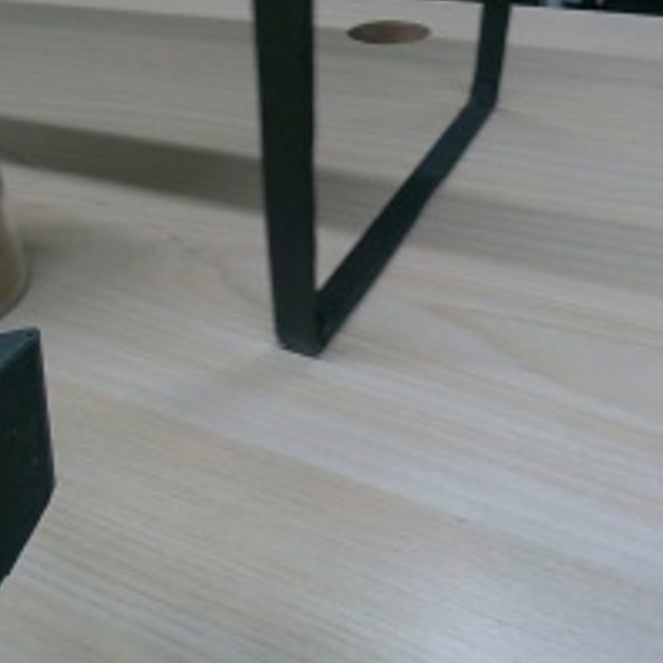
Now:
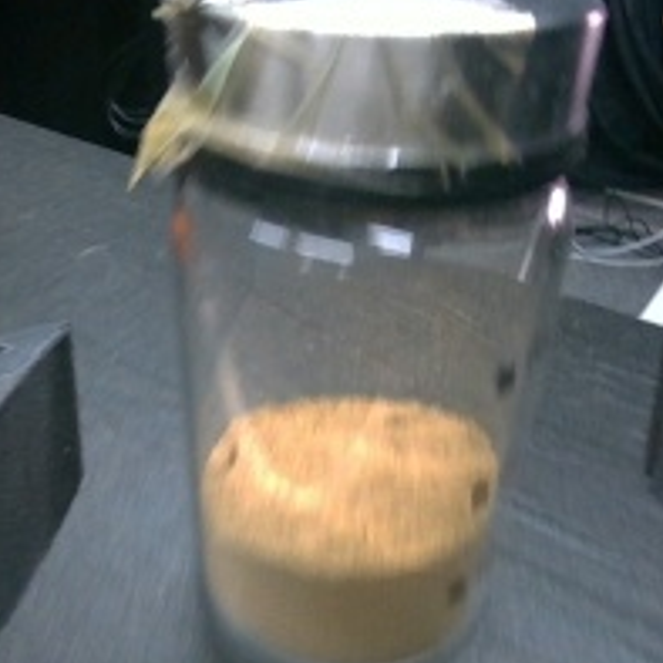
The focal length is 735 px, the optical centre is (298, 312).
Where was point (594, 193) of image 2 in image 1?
hidden
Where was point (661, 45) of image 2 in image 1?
out of view
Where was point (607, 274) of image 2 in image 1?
hidden
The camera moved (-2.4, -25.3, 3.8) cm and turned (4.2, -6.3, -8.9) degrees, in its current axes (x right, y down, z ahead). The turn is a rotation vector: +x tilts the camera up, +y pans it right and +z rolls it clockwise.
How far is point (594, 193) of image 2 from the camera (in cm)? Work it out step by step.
Match in image 1: hidden, so can't triangulate
Depth ≈ 230.2 cm
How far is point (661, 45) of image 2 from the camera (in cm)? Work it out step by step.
Match in image 1: out of view, so can't triangulate
Depth ≈ 198.5 cm
